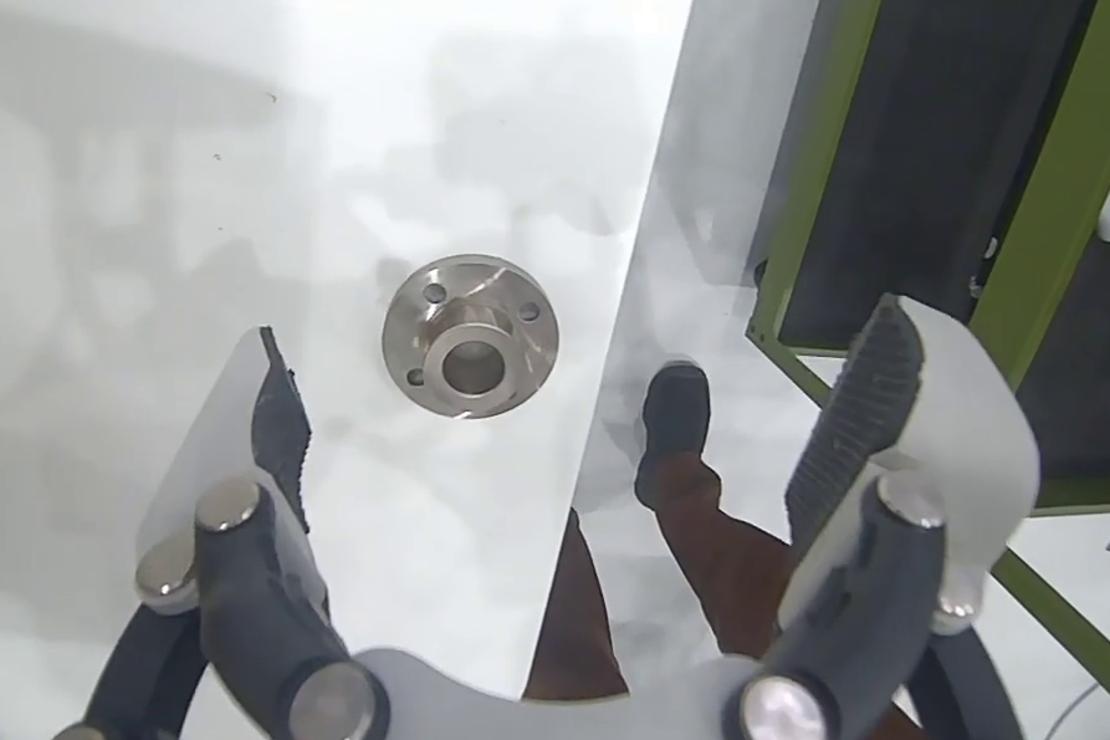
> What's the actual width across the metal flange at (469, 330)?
5.4 cm
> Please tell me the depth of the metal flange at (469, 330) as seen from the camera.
17.4 cm
